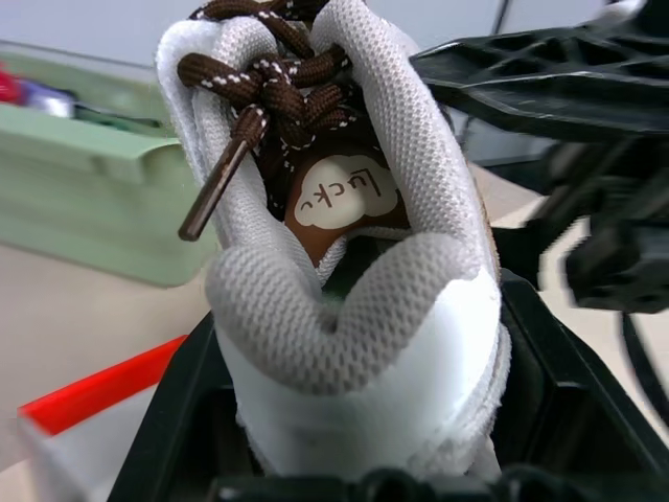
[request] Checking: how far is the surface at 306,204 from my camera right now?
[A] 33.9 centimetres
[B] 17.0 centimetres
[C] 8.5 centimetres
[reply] C
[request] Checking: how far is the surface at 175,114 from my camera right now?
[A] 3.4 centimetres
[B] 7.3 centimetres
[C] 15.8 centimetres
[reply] B
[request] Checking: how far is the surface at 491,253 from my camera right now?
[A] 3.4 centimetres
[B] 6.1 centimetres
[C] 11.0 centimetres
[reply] B
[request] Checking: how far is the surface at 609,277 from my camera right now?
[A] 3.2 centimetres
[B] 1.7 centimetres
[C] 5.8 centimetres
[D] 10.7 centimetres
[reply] D
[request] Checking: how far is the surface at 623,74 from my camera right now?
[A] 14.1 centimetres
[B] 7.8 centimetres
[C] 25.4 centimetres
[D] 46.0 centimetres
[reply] B
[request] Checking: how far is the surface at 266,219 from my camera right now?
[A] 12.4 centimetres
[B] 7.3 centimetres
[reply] B
